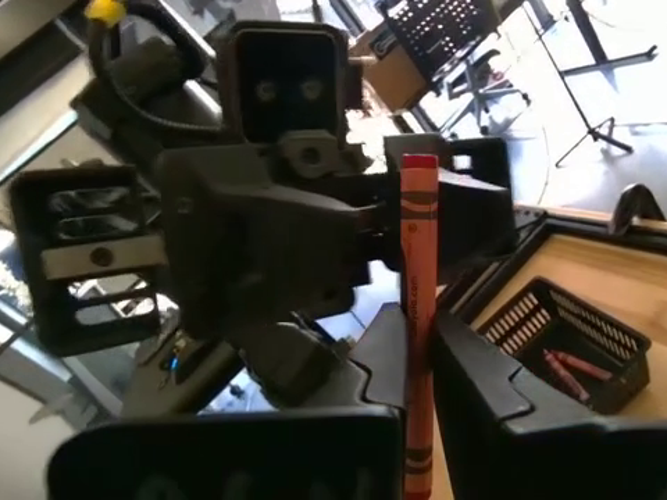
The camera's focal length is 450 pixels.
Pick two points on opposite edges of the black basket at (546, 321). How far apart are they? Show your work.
Physical size ≈ 15.1 cm
Edge pixels: (504, 307), (644, 387)
Size in pixels = √((644 - 504)² + (387 - 307)²) = 161 px
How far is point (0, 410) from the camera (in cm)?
248.3
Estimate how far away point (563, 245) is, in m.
0.577
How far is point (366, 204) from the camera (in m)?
0.183
